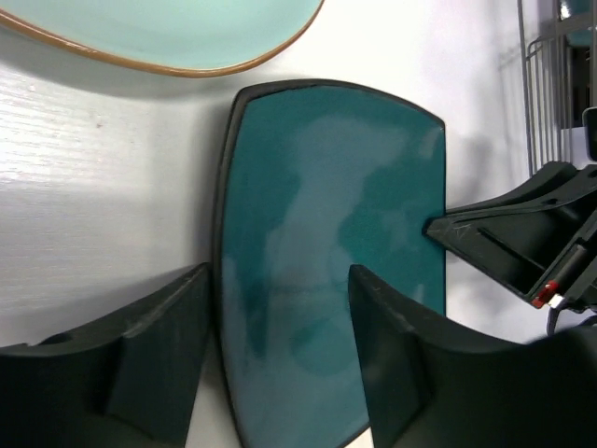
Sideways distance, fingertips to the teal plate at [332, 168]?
right by 2.3 centimeters
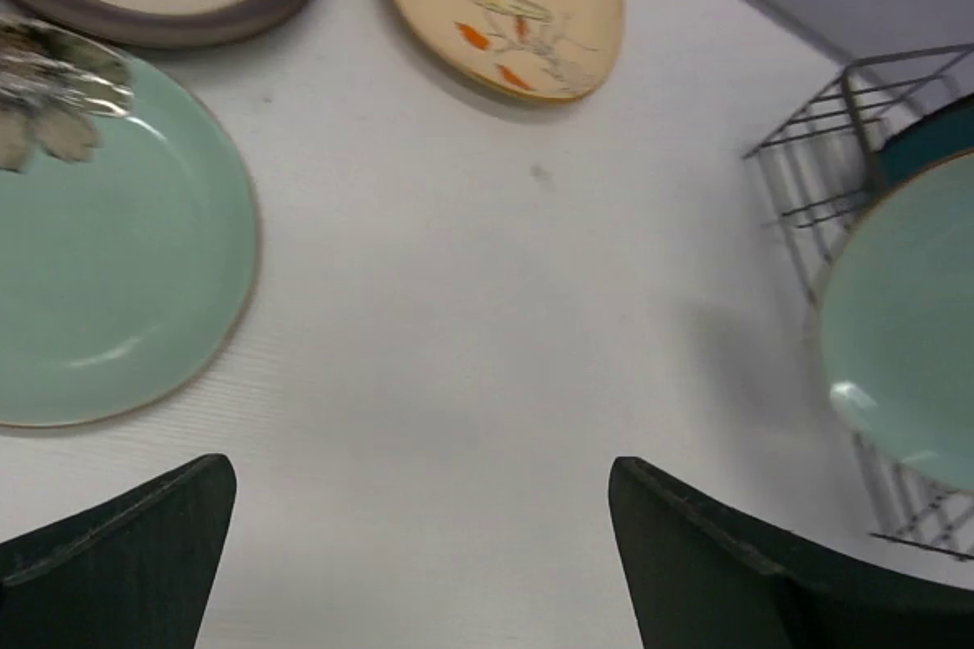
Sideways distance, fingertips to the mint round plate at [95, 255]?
left by 17.1 centimeters
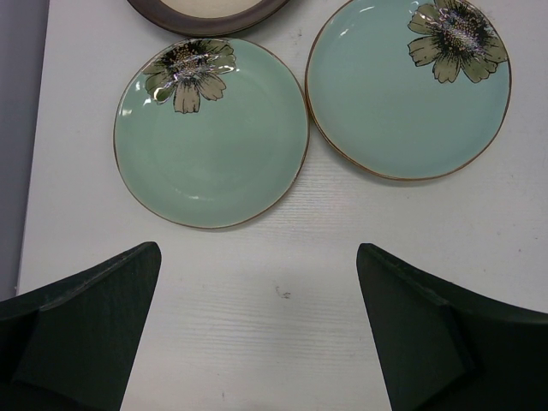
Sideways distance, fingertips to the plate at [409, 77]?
right by 14.7 centimeters
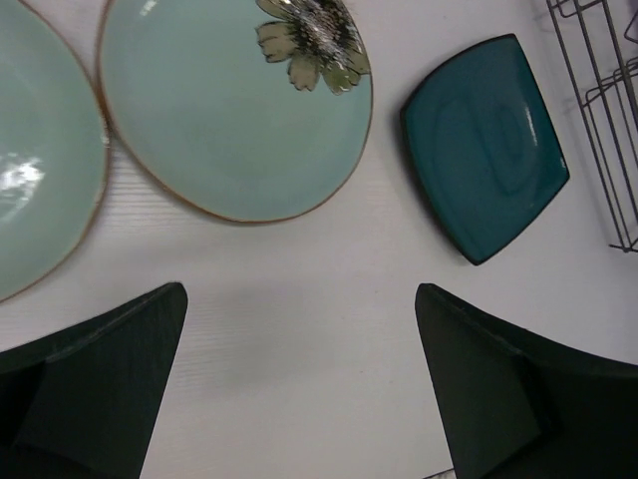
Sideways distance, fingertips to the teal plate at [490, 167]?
right by 17.6 centimeters
